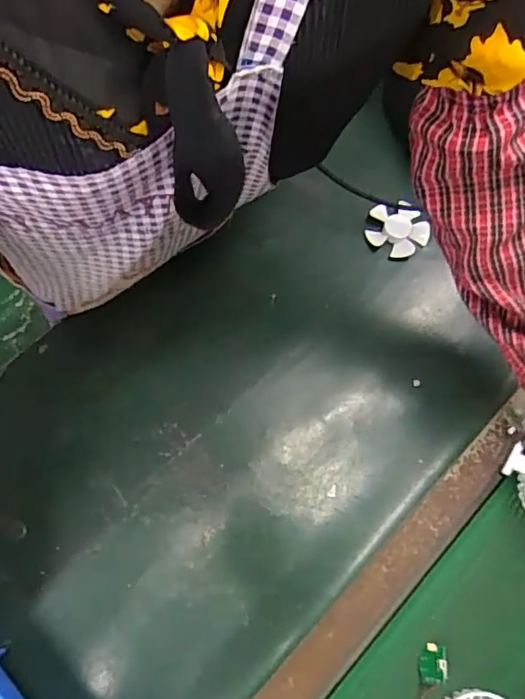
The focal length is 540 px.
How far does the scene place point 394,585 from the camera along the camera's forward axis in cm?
50.6

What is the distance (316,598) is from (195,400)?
0.220 meters

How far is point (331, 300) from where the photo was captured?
1.985ft

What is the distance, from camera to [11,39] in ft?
0.664

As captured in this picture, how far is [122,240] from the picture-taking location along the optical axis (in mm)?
379

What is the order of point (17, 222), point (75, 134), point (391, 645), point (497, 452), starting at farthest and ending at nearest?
point (497, 452), point (391, 645), point (17, 222), point (75, 134)

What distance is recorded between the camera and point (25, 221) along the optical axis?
1.100ft

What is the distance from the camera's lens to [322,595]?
19.27 inches

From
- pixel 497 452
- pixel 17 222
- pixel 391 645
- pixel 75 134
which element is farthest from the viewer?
pixel 497 452

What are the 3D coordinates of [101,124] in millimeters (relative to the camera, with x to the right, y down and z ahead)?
(-74, -103, 247)

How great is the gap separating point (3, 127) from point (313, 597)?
44.0 centimetres

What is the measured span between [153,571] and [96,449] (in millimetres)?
130

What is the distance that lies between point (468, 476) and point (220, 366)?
0.903 ft

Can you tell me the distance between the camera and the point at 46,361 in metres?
0.564

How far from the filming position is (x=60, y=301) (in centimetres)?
50.8

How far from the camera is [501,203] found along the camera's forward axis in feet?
1.299

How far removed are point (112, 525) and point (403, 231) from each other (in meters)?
0.446

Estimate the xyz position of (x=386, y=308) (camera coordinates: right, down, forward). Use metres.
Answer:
(0.141, -0.046, 0.612)

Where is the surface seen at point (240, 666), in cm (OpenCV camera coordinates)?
(-1.9, 27.6, 46.9)

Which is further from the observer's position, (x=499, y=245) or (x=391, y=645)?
(x=391, y=645)

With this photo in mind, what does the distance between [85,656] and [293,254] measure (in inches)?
17.58

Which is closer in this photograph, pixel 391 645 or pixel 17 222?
pixel 17 222

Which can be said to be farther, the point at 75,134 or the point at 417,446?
the point at 417,446
